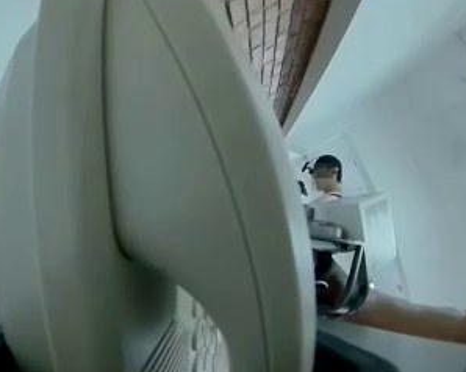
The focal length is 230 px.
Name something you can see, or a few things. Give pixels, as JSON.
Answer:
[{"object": "cream handset", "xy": [158, 263]}]

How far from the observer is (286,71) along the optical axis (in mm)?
1211

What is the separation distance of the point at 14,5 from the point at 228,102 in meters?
0.328

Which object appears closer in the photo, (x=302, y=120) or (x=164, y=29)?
(x=164, y=29)

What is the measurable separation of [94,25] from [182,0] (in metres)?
0.026

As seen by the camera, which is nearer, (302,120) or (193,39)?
(193,39)

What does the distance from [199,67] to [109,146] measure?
3.1 cm

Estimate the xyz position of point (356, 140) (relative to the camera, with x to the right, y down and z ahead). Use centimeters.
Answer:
(136.6, -51.0, 264.0)

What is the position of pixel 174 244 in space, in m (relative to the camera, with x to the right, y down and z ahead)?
(-0.014, 0.015, 0.056)

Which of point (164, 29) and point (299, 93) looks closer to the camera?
point (164, 29)

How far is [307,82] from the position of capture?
1310mm

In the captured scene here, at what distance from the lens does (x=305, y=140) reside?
264.1cm

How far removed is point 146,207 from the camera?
56mm

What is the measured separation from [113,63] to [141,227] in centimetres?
4.7

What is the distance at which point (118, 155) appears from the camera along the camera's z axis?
0.186 feet

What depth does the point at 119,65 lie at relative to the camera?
57 millimetres

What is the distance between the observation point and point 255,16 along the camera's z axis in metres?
0.679

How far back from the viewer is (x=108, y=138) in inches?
2.24
